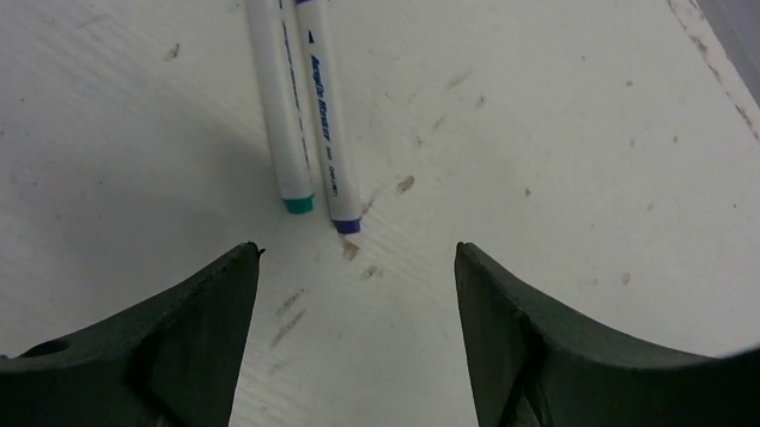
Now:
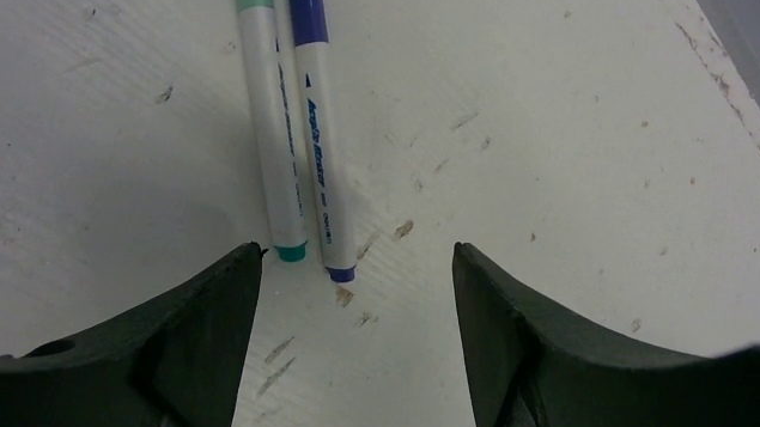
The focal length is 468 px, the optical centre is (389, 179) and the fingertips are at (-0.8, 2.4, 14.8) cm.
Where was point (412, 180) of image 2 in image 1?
[411, 136]
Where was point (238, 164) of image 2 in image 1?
[246, 119]
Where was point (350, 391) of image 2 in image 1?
[358, 343]
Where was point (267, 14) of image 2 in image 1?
out of view
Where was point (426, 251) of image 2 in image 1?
[427, 206]
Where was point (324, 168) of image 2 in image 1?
[329, 122]
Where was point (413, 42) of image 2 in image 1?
[409, 2]
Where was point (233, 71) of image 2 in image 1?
[238, 28]
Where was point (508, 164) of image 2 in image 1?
[502, 122]
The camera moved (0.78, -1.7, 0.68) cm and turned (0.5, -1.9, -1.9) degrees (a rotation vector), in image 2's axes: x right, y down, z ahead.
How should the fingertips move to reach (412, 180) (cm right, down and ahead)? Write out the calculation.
Match in image 1: (411, 136)
Lens distortion: small
Corrected for the turn = (411, 136) rotated by (-0.5, 1.9, 1.9) degrees = (428, 141)
Parallax in y = 141 - 180 = -39 px
Pixels from centre = 141 - 179 = -38 px
Depth = (focal length · move down - pixels from centre · move ahead) / parallax = (468 · (-1.7) - (-38) · 0.68) / (-39) = (-795.6 - (-25.84)) / (-39) = -769.76 / (-39) = 19.7 cm
Right of the camera = (x - centre x) · depth / focal length = (412 - 389) · 19.7 / 468 = 1.0 cm
Down from the camera = (y - centre y) · depth / focal length = (180 - 179) · 19.7 / 468 = 0.0 cm
Offset = (right, down, depth) - fingertips = (1.0, 0.0, 19.7) - (-0.8, 2.4, 14.8) = (1.8, -2.4, 4.9) cm
Would the fingertips close on that exact spot? no
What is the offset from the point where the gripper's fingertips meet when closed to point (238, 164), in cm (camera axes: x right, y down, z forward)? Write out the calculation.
Match in image 1: (246, 119)
Lens distortion: small
Corrected for the turn = (246, 119) rotated by (-0.5, 1.9, 1.9) degrees = (265, 119)
Parallax in y = 119 - 164 = -45 px
Pixels from centre = 119 - 179 = -60 px
Depth = (focal length · move down - pixels from centre · move ahead) / parallax = (468 · (-1.7) - (-60) · 0.68) / (-45) = (-795.6 - (-40.8)) / (-45) = -754.8 / (-45) = 16.8 cm
Right of the camera = (x - centre x) · depth / focal length = (238 - 389) · 16.8 / 468 = -5.4 cm
Down from the camera = (y - centre y) · depth / focal length = (164 - 179) · 16.8 / 468 = -0.5 cm
Offset = (right, down, depth) - fingertips = (-5.4, -0.5, 16.8) - (-0.8, 2.4, 14.8) = (-4.6, -2.9, 2.0) cm
Would the fingertips close on that exact spot? no
